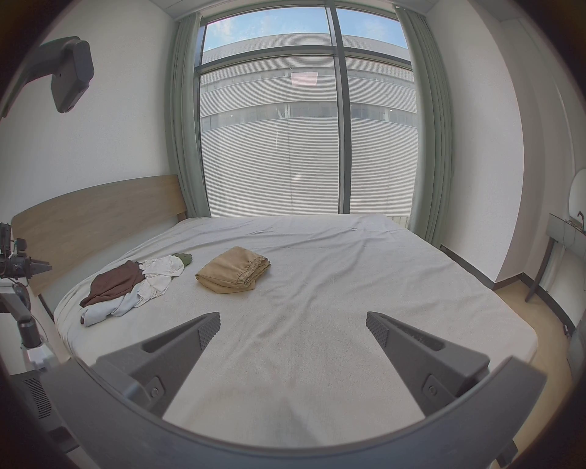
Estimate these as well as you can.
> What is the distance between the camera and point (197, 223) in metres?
1.27
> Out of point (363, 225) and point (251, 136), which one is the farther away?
point (251, 136)
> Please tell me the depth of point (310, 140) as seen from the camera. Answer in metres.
1.33
